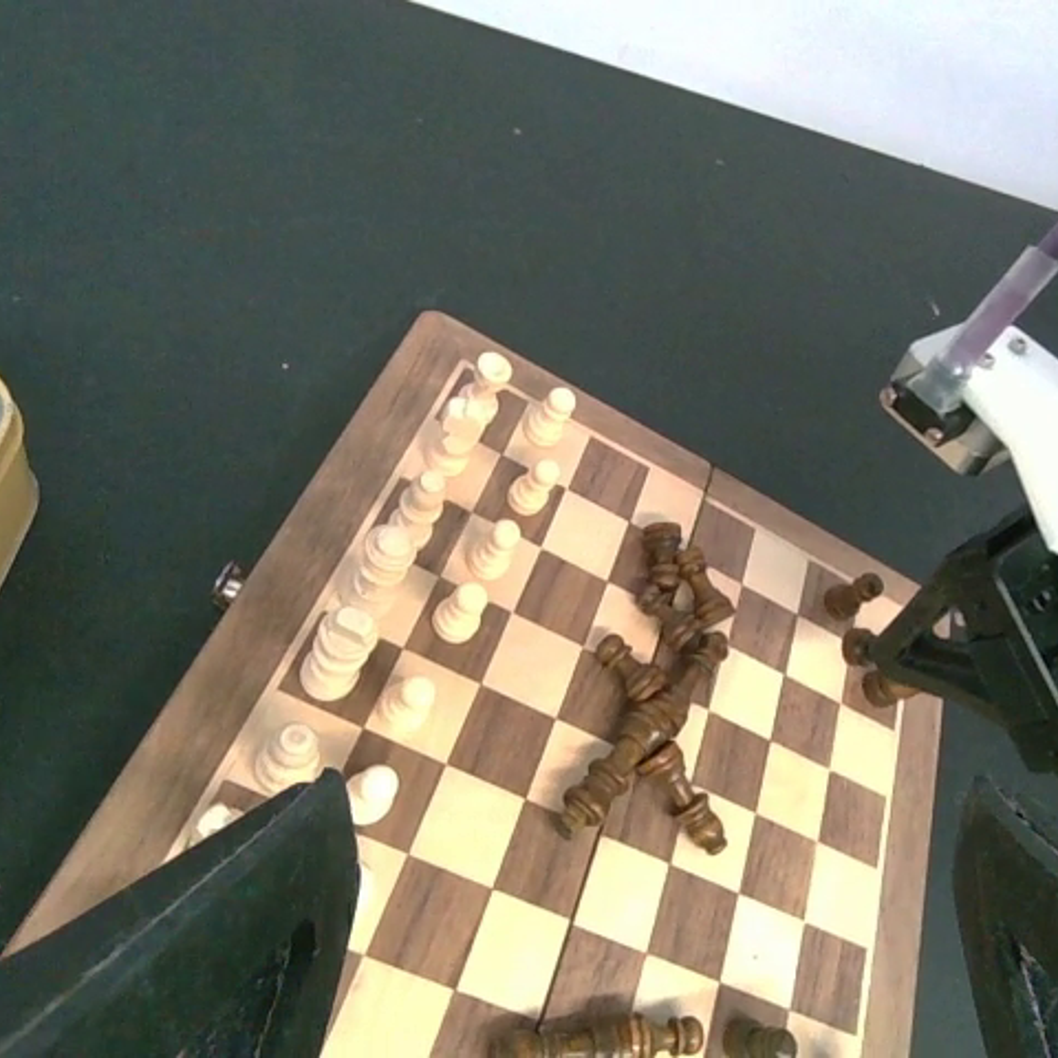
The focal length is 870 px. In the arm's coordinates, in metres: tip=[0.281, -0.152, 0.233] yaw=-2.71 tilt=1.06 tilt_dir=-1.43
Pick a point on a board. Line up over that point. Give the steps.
Board: pixel (497, 926)
Spot straight below the gripper: (332, 963)
Error right in the picture ~ 0.045 m
Error up in the picture ~ 0.011 m
Picture right, in the arm's axes = (cos(yaw), sin(yaw)) = (cos(-2.71), sin(-2.71)) = (-0.908, -0.418)
Picture up, in the arm's axes = (-sin(yaw), cos(yaw)) = (0.418, -0.908)
Move = error right * picture right + error up * picture up = 0.045 * (-0.908, -0.418) + 0.011 * (0.418, -0.908) = (-0.036, -0.029) m
Target = tip + move = (0.281, -0.152) + (-0.036, -0.029) = (0.245, -0.181) m
Distance to move = sqrt((-0.036)**2 + (-0.029)**2) = 0.046 m
Lined up before the move (within 0.02 m)? 0.046 >= 0.02, so no
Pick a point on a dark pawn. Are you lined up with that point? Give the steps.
Dark pawn: pixel (843, 600)
Spot straight below the gripper: (332, 963)
Error right in the picture ~ 0.183 m
Error up in the picture ~ 0.152 m
Picture right, in the arm's axes = (cos(yaw), sin(yaw)) = (cos(-2.71), sin(-2.71)) = (-0.908, -0.418)
Picture up, in the arm's axes = (-sin(yaw), cos(yaw)) = (0.418, -0.908)
Move = error right * picture right + error up * picture up = 0.183 * (-0.908, -0.418) + 0.152 * (0.418, -0.908) = (-0.103, -0.215) m
Target = tip + move = (0.281, -0.152) + (-0.103, -0.215) = (0.178, -0.367) m
Distance to move = sqrt((-0.103)**2 + (-0.215)**2) = 0.238 m
Lined up (within 0.02 m)? 0.238 >= 0.02, so no
